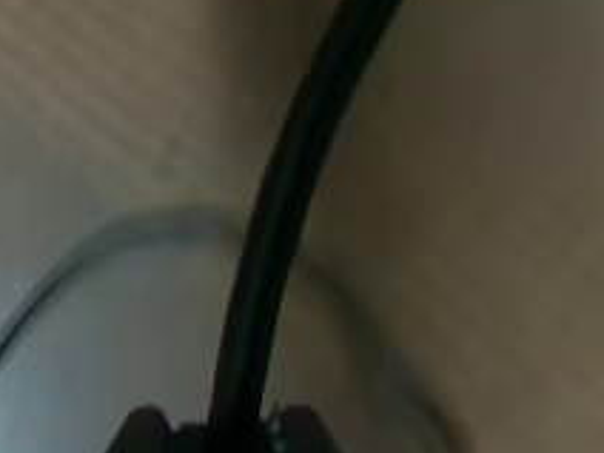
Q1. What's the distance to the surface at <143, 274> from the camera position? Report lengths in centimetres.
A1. ~29.6 centimetres

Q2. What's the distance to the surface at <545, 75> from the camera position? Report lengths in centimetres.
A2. ~32.6 centimetres

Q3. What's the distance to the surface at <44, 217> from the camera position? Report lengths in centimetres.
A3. ~28.7 centimetres

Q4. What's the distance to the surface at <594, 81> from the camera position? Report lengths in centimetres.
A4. ~33.0 centimetres

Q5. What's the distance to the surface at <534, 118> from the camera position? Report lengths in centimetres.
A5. ~32.5 centimetres

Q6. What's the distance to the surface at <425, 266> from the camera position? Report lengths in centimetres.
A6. ~31.8 centimetres

